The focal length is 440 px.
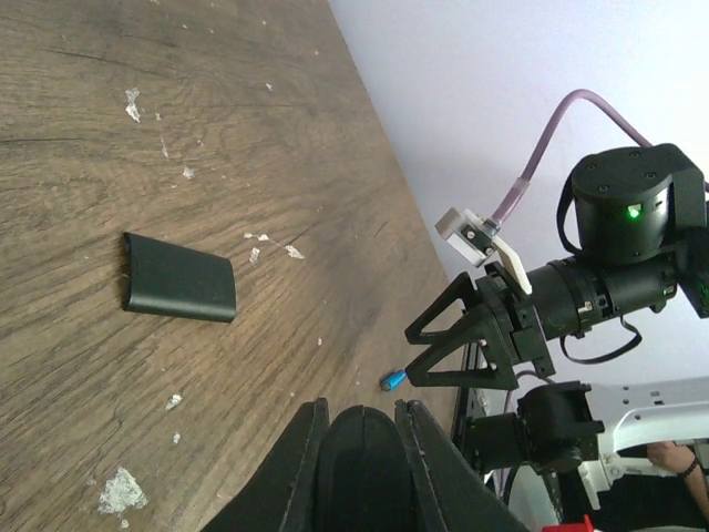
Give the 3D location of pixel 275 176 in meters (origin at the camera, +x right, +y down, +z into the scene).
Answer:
(-0.068, -0.076, 0.354)

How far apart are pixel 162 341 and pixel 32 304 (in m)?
0.06

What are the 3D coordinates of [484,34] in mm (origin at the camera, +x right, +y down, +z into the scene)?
(191, -356, 652)

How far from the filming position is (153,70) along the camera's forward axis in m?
0.27

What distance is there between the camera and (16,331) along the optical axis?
0.16 m

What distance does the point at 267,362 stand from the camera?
10.71 inches

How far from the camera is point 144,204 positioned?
227 millimetres

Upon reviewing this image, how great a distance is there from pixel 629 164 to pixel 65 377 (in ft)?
1.11

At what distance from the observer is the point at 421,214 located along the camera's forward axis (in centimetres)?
77.2

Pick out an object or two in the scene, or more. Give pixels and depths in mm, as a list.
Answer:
- small black cover [178,290]: 217 mm

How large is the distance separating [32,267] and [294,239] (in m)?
0.20

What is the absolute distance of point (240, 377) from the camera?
0.25m

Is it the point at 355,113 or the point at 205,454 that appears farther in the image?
the point at 355,113

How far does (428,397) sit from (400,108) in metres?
0.47

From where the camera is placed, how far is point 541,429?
1.564 feet

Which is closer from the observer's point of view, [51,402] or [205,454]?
[51,402]

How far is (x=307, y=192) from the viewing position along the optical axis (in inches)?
15.55

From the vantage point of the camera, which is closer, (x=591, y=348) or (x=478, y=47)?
(x=478, y=47)
